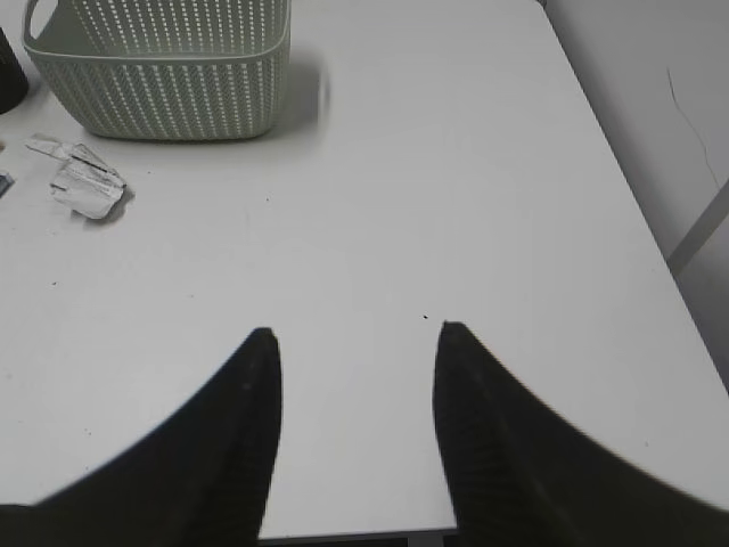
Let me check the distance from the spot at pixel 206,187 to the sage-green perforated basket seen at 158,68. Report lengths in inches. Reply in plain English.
The Euclidean distance from the spot at pixel 206,187 to the sage-green perforated basket seen at 158,68 measures 3.8 inches.
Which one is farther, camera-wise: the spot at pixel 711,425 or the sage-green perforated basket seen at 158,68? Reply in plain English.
Comparing the spot at pixel 711,425 with the sage-green perforated basket seen at 158,68, the object at greater depth is the sage-green perforated basket seen at 158,68.
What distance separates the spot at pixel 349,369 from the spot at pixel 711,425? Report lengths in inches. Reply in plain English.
The spot at pixel 349,369 and the spot at pixel 711,425 sit about 9.0 inches from each other.
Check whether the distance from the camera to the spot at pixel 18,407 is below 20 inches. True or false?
True
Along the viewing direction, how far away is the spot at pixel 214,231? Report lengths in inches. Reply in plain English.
In camera coordinates, the spot at pixel 214,231 has a depth of 17.1 inches.
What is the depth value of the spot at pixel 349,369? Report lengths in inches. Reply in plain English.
The camera sees the spot at pixel 349,369 at a depth of 14.3 inches.
